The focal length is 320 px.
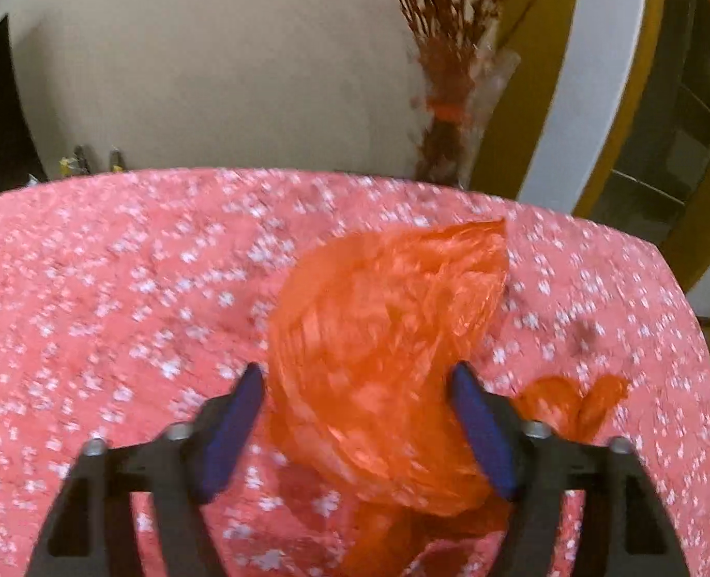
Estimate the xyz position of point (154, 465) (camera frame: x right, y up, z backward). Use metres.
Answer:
(-0.049, -0.043, -0.057)

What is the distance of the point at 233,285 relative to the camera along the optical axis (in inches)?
7.68

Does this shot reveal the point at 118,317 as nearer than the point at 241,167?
Yes

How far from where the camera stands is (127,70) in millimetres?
511

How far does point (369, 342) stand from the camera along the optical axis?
120 mm

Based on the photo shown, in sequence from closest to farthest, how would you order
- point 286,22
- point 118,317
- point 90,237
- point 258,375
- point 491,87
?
point 258,375
point 118,317
point 90,237
point 491,87
point 286,22

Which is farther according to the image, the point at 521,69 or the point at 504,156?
the point at 504,156

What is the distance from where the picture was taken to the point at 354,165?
0.752 metres

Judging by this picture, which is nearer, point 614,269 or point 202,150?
point 614,269

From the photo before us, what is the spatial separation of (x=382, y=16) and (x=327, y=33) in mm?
120

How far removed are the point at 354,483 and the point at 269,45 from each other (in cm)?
74.8

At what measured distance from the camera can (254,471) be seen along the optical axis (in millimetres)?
126

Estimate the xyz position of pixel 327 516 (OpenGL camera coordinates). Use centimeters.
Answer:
(-1.3, -10.2, -11.5)

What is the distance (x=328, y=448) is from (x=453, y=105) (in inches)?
13.74

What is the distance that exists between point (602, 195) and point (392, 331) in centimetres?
137.4

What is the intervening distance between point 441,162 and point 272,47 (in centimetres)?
49.1

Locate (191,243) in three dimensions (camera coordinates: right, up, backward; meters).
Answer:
(-0.126, 0.034, -0.219)

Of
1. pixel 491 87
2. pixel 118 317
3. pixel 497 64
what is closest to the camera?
pixel 118 317

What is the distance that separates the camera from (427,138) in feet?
1.127

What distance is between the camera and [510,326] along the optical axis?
18.6cm

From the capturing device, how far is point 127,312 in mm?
175

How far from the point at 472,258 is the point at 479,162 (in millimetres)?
653

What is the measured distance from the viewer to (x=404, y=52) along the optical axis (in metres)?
0.521
